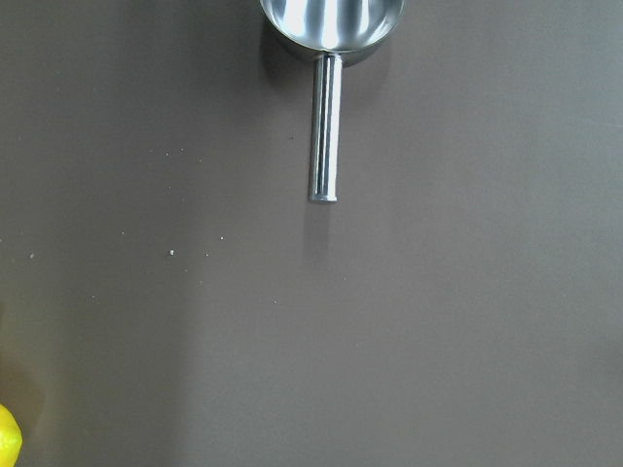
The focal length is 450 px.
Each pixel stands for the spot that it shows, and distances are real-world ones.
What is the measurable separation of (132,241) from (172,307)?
0.184 ft

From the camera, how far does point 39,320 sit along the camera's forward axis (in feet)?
1.054

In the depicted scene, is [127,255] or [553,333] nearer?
[127,255]

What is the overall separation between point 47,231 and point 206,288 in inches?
4.71

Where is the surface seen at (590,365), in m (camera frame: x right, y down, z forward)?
(0.222, 0.107, 0.359)

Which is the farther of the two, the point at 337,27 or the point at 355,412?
the point at 355,412

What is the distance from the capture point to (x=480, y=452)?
1.157 ft

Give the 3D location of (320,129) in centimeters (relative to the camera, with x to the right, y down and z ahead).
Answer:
(0.5, -6.5, 28.6)

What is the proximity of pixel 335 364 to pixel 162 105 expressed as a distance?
0.230 m

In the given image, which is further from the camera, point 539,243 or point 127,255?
point 539,243

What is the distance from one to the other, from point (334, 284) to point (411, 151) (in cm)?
11.7

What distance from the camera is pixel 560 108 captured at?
13.86 inches

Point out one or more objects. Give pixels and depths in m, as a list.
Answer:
- steel scoop (324, 127): 0.285 m

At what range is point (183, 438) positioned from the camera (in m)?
0.332

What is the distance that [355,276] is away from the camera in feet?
1.119

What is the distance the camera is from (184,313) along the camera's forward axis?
1.083 ft

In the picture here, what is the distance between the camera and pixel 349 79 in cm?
33.7

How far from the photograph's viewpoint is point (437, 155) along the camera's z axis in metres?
0.344
